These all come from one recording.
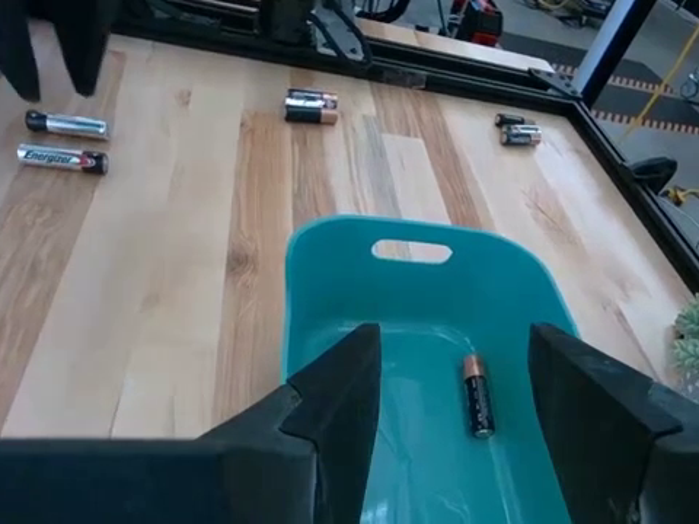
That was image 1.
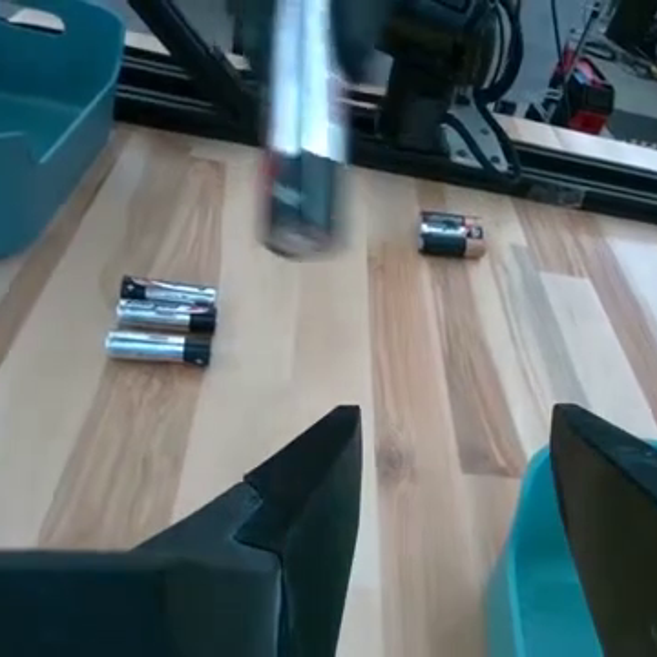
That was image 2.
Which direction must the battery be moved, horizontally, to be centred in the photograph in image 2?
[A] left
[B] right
B
